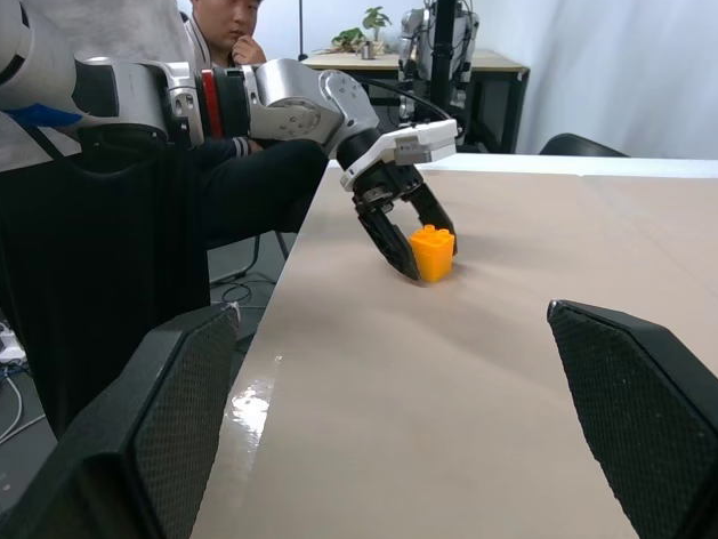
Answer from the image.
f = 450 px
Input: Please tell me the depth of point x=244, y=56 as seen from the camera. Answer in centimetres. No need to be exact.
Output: Somewhere near 117 cm.
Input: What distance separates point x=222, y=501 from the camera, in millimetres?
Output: Around 213 mm.
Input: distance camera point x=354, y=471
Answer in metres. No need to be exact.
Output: I'd estimate 0.23 m.
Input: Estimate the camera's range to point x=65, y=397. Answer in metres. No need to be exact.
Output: About 0.63 m.
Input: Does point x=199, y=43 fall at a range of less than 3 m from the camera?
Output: yep
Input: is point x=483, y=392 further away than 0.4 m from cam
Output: nope
